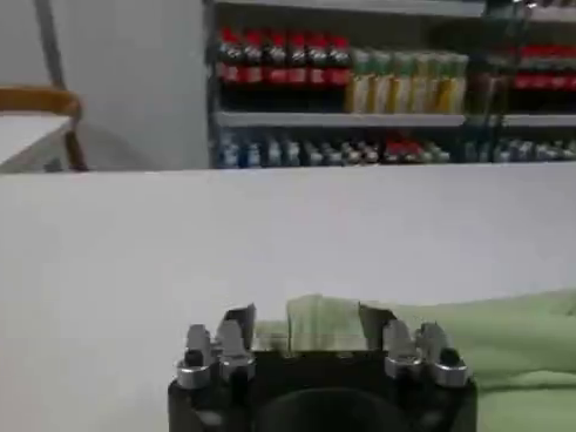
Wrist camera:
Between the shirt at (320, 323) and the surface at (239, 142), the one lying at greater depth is the surface at (239, 142).
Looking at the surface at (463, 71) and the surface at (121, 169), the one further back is the surface at (121, 169).
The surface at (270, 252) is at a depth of 0.38 metres.
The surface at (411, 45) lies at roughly 1.63 metres from the camera.
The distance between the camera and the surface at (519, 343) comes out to 0.28 metres.
